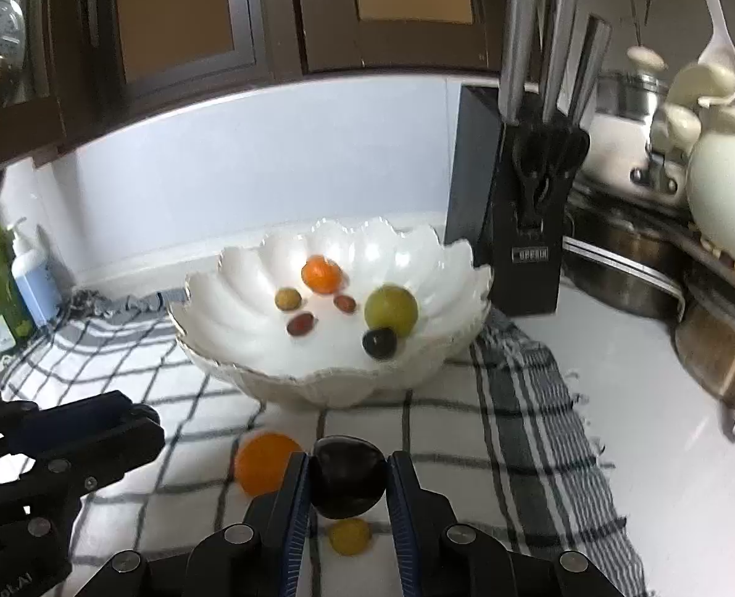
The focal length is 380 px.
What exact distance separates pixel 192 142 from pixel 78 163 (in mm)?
183

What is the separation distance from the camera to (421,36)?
1.496 feet

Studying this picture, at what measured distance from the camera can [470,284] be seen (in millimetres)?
338

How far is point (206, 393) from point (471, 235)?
0.303 meters

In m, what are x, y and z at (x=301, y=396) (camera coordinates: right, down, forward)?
(-0.043, 0.064, 0.241)

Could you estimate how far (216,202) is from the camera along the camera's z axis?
47.6 centimetres

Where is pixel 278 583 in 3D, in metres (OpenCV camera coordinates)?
(-0.018, 0.057, 0.060)

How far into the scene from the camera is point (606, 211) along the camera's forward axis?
1.182 feet

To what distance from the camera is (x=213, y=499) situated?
0.695 ft

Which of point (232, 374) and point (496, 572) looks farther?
point (232, 374)

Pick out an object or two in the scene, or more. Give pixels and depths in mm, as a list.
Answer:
- checked cloth (516,428): 251 mm
- dark grape (380,342): 312 mm
- black knife block (503,206): 338 mm
- green round fruit (392,306): 330 mm
- small yellow fruit (349,536): 174 mm
- larger dark plum (346,477): 108 mm

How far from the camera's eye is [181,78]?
50.3 cm

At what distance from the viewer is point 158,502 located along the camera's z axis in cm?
20.6

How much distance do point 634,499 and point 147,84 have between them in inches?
31.76

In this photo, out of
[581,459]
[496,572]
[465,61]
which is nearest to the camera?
[496,572]

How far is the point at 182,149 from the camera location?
0.432 m

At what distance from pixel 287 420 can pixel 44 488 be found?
21.0cm

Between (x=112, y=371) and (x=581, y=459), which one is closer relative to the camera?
(x=581, y=459)
